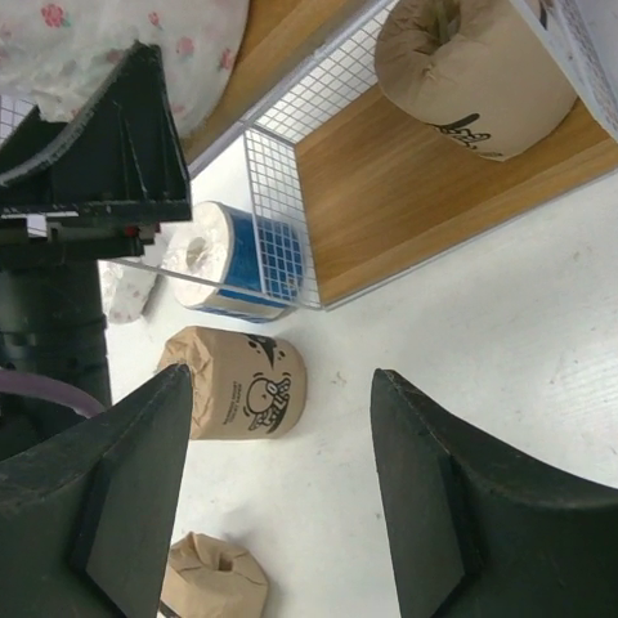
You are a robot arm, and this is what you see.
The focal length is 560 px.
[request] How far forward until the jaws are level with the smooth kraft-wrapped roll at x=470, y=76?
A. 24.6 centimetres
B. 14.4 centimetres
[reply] A
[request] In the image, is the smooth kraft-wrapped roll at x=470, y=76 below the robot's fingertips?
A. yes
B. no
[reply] B
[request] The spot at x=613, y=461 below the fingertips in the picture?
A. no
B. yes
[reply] B
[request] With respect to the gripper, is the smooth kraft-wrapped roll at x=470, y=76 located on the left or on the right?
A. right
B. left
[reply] A
